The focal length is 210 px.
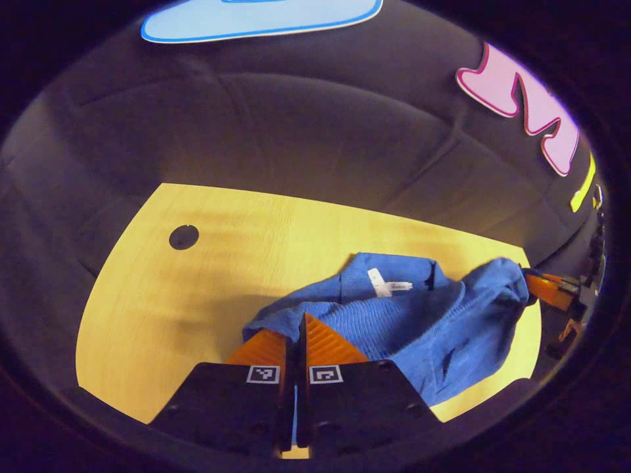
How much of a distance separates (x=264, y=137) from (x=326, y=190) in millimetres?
150

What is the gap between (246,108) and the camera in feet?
0.667

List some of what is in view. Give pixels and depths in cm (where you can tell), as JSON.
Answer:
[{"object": "wooden table", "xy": [190, 289], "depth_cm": 27.4}, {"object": "ribbed blue knit garment", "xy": [413, 322]}]

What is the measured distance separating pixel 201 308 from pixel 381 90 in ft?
1.338

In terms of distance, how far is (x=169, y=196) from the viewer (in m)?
0.352

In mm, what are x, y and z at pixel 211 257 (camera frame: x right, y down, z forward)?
(-171, 39, 316)

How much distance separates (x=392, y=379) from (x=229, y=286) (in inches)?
11.19

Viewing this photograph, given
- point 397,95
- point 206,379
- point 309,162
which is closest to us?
point 206,379

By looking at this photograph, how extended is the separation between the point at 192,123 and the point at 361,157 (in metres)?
0.244

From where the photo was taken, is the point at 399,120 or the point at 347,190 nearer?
the point at 399,120

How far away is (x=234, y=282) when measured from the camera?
0.299 meters

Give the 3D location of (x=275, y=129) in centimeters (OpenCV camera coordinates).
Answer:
(-4.8, -15.8, 23.6)

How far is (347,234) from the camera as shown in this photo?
0.382 metres

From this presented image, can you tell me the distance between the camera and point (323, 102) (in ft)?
0.659

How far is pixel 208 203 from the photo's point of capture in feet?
1.199

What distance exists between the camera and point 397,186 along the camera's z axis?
329 millimetres

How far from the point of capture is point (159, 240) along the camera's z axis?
30.7 cm
